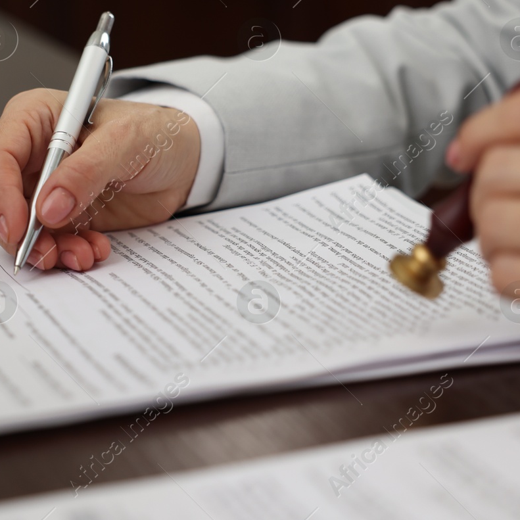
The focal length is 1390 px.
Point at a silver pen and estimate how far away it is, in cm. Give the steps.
Pixel: (73, 120)
Endpoints: (14, 272), (111, 13)
Size in pixels = sqrt((111 - 14)**2 + (272 - 13)**2) = 277 px
True size ~ 11.2 cm
Depth = focal length * true size / size in pixels = 1390 * 11.2 / 277 = 56.2 cm
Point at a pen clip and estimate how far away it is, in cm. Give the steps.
Pixel: (100, 88)
Endpoints: (88, 123), (112, 57)
Size in pixels = sqrt((112 - 88)**2 + (123 - 57)**2) = 70 px
True size ~ 3.0 cm
Depth = focal length * true size / size in pixels = 1390 * 3.0 / 70 = 59.6 cm
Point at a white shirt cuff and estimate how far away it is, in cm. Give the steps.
Pixel: (206, 132)
Endpoints: (167, 85), (217, 190)
Size in pixels = sqrt((217 - 167)**2 + (190 - 85)**2) = 116 px
True size ~ 5.0 cm
Depth = focal length * true size / size in pixels = 1390 * 5.0 / 116 = 59.9 cm
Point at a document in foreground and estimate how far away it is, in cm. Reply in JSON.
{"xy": [120, 321], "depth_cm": 48.4}
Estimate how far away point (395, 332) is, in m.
0.469
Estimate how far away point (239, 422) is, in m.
0.438
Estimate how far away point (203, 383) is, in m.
0.445
